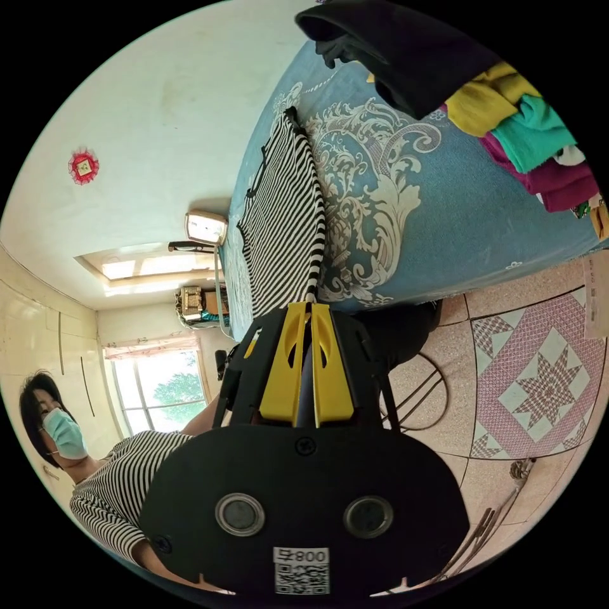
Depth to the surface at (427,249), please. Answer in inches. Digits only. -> 6.2
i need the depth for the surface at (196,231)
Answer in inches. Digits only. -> 54.4
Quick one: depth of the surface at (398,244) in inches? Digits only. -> 7.1
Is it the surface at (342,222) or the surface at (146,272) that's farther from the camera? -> surface at (146,272)
